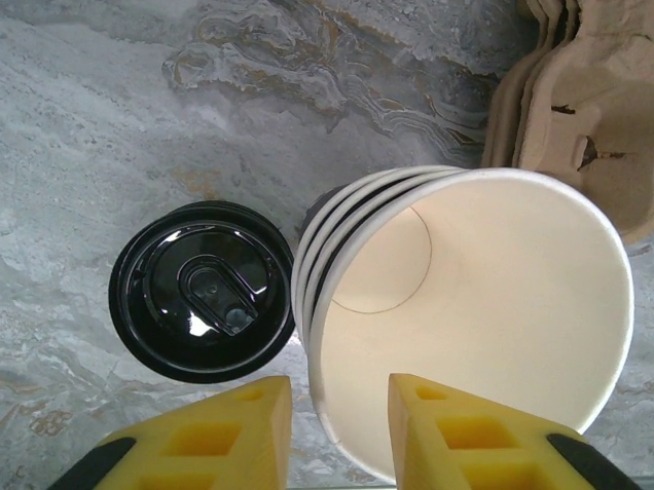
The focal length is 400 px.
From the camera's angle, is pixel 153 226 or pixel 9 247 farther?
pixel 9 247

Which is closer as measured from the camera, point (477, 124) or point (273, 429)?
point (273, 429)

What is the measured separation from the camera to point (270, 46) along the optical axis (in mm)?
232

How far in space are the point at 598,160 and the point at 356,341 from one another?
194 millimetres

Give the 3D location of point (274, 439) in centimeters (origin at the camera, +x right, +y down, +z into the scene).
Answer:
(-0.9, 3.5, 7.2)

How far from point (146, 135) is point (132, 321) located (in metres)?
0.106

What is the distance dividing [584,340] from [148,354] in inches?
7.23

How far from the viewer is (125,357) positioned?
0.833ft

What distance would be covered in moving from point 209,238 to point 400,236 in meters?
0.097

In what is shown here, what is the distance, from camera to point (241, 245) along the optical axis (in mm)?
213

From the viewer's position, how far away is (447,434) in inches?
2.75

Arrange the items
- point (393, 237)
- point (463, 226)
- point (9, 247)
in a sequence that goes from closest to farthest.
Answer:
point (463, 226) → point (393, 237) → point (9, 247)

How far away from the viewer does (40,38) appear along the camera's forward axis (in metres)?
0.213

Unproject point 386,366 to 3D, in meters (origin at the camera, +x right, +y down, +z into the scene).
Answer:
(0.023, 0.046, 0.154)

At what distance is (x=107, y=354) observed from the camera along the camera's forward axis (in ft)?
0.826

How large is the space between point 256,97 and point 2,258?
0.173m

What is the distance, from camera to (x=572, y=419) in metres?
0.113

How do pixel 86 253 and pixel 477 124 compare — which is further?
pixel 477 124

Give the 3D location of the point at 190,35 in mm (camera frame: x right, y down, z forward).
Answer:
(-76, -117, 224)

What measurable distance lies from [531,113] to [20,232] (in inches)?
11.11

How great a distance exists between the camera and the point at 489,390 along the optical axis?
132 mm

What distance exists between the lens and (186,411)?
0.072 metres

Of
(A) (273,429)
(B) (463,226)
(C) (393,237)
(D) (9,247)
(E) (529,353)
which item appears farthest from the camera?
(D) (9,247)
